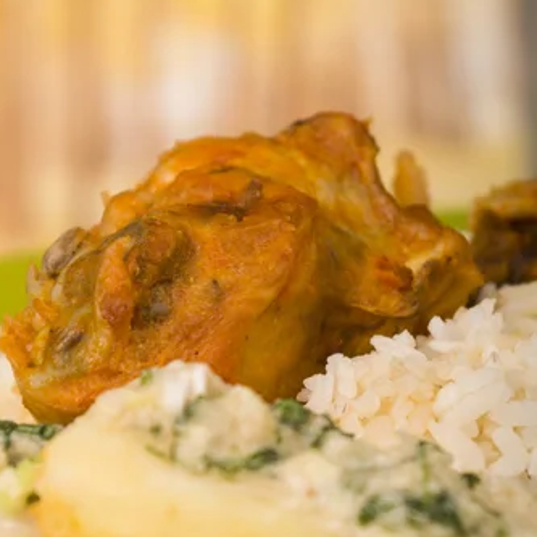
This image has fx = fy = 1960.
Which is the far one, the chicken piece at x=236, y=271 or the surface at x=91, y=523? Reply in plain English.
Of the chicken piece at x=236, y=271 and the surface at x=91, y=523, the camera is farther from the chicken piece at x=236, y=271.
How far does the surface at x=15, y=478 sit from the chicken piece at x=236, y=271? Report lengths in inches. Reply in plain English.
In the real scene, the chicken piece at x=236, y=271 and the surface at x=15, y=478 are separated by 2.4 inches, point to point.
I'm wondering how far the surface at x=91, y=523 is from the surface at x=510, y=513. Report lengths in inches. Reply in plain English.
A straight line from the surface at x=510, y=513 to the surface at x=91, y=523 would be 2.5 inches long.
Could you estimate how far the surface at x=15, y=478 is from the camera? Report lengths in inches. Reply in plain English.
The z-distance from the camera to the surface at x=15, y=478 is 12.1 inches.
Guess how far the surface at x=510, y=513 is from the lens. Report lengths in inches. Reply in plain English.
Relative to the camera, the surface at x=510, y=513 sits at a depth of 11.7 inches.
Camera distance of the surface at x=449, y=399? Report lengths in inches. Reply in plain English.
The z-distance from the camera to the surface at x=449, y=399 is 13.7 inches.
